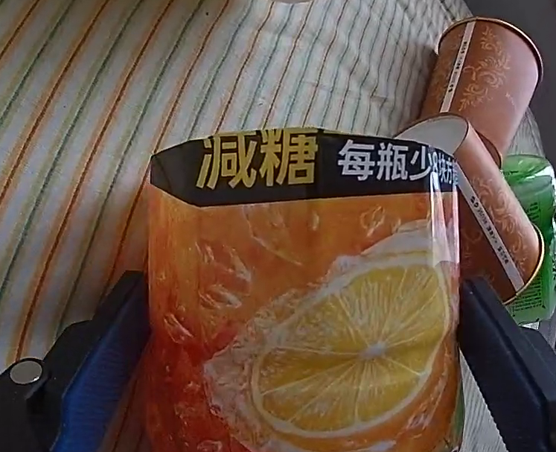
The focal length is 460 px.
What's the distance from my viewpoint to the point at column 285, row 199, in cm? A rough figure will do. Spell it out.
Eight centimetres.
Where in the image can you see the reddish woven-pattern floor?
Reddish woven-pattern floor not visible.
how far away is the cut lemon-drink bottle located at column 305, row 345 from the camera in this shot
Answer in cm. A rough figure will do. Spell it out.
Eight centimetres.
